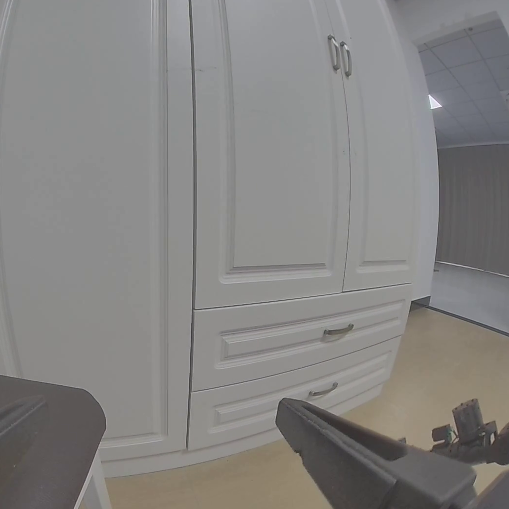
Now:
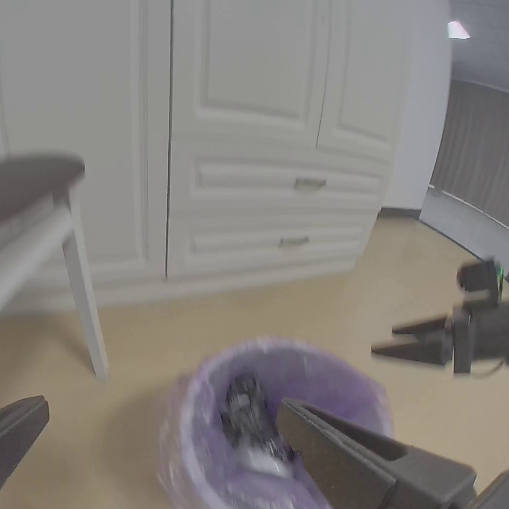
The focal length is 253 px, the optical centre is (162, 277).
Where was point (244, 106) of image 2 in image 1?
[271, 268]
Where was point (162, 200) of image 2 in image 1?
[183, 378]
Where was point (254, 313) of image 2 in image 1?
[285, 476]
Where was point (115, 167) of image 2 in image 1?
[132, 348]
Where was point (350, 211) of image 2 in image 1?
[376, 343]
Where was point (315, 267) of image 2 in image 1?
[344, 405]
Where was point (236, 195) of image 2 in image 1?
[263, 361]
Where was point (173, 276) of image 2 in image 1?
[194, 447]
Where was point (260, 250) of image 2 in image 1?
hidden
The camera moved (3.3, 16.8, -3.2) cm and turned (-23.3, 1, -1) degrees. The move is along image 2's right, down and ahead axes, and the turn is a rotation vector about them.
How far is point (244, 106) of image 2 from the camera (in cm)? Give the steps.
Same point in image 1: (271, 268)
Lens distortion: too large to triangulate
Depth by eye ~ 47.4 cm
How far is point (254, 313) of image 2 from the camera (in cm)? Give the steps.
Same point in image 1: (285, 476)
Lens distortion: too large to triangulate
Depth by eye ~ 69.5 cm
